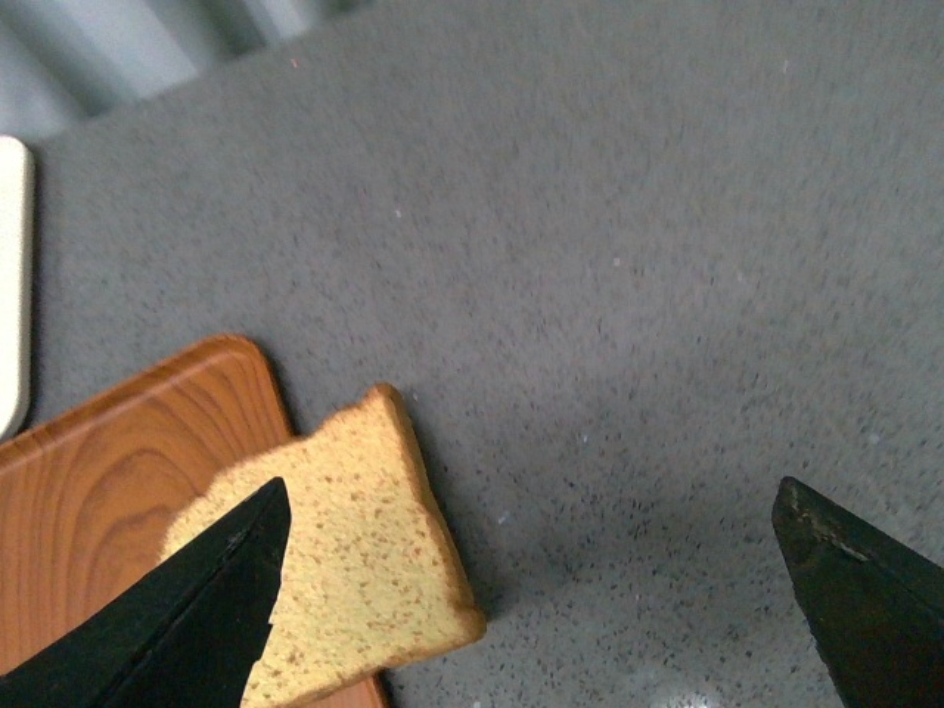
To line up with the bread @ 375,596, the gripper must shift left.
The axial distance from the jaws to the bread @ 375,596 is 8.2 centimeters.
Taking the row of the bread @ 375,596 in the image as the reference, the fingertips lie above it.
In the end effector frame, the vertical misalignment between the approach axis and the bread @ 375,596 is 13.2 centimeters down.
